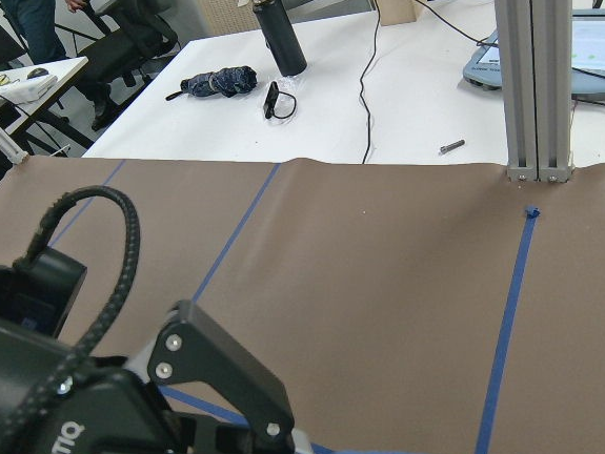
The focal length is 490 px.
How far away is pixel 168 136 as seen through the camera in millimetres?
1233

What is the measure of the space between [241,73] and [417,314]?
2.831 feet

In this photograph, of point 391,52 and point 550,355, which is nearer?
point 550,355

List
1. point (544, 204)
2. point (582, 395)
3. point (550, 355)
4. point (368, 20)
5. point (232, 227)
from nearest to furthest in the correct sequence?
point (582, 395) < point (550, 355) < point (544, 204) < point (232, 227) < point (368, 20)

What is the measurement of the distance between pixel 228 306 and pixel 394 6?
0.866 meters

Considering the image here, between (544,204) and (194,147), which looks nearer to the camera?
(544,204)

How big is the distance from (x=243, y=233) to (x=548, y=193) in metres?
0.413

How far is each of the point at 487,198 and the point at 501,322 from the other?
0.175 meters

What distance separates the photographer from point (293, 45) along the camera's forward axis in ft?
3.826

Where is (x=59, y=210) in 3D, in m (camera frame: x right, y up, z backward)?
(-0.122, 0.008, -0.243)

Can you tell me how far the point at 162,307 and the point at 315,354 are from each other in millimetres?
259

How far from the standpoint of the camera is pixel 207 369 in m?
0.183

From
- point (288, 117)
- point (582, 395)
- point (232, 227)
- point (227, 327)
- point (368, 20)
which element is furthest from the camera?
point (368, 20)

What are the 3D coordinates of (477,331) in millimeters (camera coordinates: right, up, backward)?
(178, -107, -496)

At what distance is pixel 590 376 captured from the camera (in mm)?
430

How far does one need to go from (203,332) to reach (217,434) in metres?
0.043

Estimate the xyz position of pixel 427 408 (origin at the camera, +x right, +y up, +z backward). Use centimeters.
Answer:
(12.0, -17.3, -46.4)

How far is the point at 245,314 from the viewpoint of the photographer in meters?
0.627

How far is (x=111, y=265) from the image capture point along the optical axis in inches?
31.78

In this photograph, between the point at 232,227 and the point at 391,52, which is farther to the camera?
the point at 391,52

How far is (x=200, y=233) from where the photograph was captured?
773 mm

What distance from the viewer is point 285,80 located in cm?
120.0

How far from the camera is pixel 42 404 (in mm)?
164
